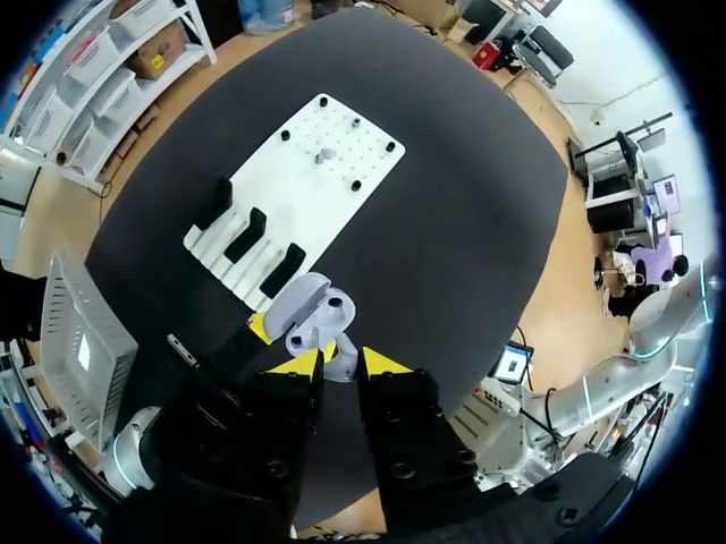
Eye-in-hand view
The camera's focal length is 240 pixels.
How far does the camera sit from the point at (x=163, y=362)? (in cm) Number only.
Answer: 25.5
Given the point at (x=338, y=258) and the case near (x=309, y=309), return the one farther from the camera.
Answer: point at (x=338, y=258)
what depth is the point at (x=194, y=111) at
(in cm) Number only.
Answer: 27.3
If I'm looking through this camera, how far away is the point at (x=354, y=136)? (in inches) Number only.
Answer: 11.8
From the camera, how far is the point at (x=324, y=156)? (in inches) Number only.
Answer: 10.4
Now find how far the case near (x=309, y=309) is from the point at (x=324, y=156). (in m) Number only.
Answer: 0.202
